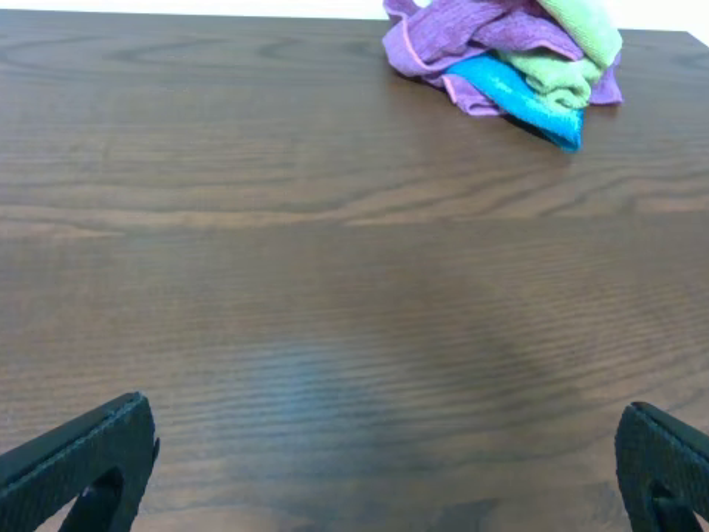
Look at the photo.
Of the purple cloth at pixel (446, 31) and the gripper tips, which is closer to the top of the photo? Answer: The purple cloth at pixel (446, 31) is nearer the top of the photo than the gripper tips.
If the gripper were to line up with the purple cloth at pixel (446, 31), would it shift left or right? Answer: Looks like right.
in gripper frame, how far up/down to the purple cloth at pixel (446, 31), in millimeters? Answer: You'd move 83 mm up.
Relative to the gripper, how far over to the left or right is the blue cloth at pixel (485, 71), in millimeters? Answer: 89 mm to the right, approximately.
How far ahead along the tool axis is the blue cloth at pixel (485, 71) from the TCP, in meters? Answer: About 0.382 m, forward only.
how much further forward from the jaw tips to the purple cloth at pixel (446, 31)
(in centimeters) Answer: Around 39.3 cm forward.
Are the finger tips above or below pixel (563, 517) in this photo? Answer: In the photo, the finger tips are above pixel (563, 517).
